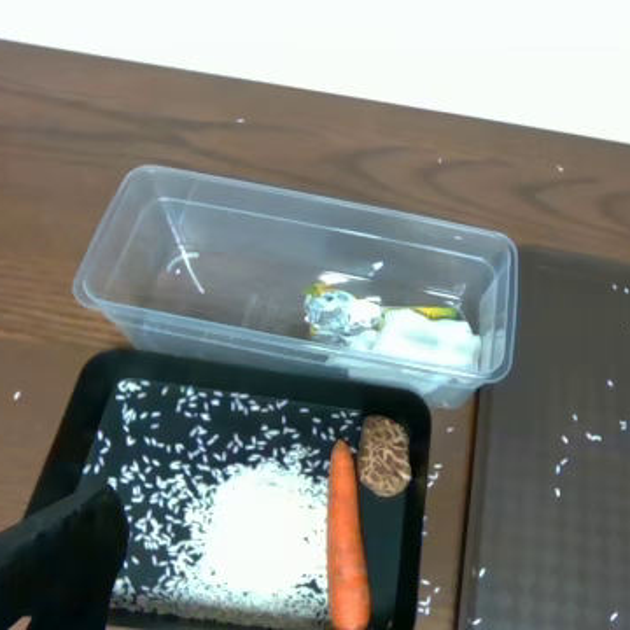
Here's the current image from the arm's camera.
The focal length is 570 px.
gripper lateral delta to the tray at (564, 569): 5 in to the right
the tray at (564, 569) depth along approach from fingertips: 9 in
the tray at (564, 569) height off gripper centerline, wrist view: 12 in down
